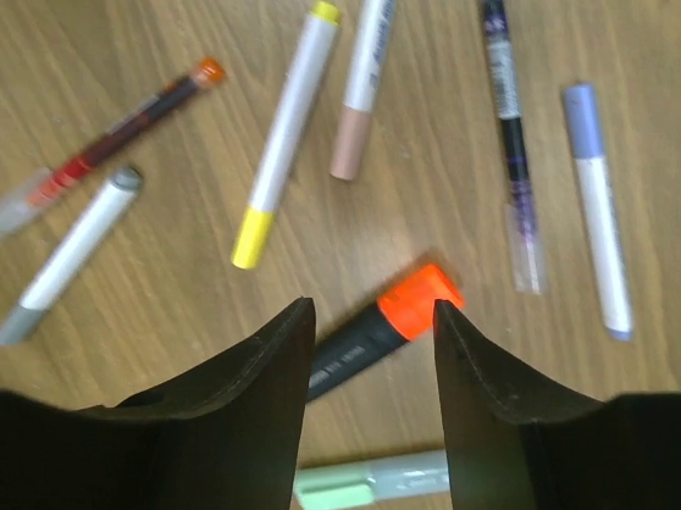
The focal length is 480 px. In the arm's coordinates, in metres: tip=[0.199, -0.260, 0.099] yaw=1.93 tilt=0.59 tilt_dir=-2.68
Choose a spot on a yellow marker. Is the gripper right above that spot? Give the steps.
Yellow marker: pixel (321, 25)
Spot straight below the gripper: (392, 239)
Error right in the image ~ -0.028 m
Error up in the image ~ 0.094 m
Image right, in the arm's axes = (cos(yaw), sin(yaw)) = (cos(1.93), sin(1.93)) = (-0.352, 0.936)
Image up, in the arm's axes = (-sin(yaw), cos(yaw)) = (-0.936, -0.352)
Move = error right * image right + error up * image up = -0.028 * (-0.352, 0.936) + 0.094 * (-0.936, -0.352) = (-0.078, -0.059) m
Goal = tip + move = (0.199, -0.260) + (-0.078, -0.059) = (0.121, -0.319) m
Distance to move = sqrt((-0.078)**2 + (-0.059)**2) = 0.098 m
Lined up (within 0.02 m)? 0.098 >= 0.02, so no
